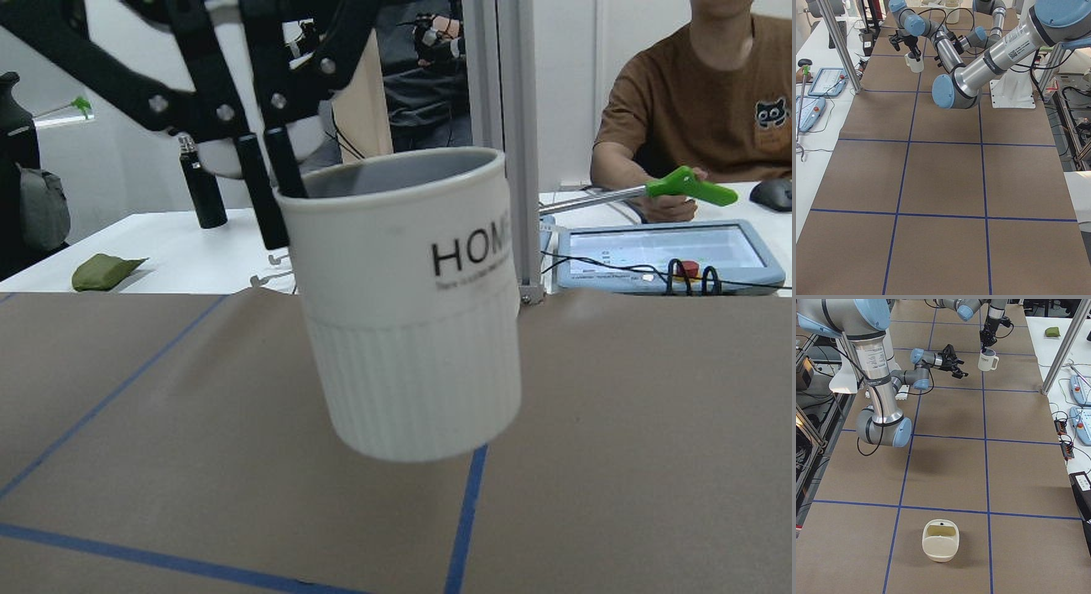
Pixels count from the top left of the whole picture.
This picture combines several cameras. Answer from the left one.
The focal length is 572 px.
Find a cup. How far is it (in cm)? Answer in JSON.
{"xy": [416, 321], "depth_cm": 25.4}
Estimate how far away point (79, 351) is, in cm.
70.7
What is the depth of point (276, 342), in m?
0.657
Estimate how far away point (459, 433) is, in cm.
27.8
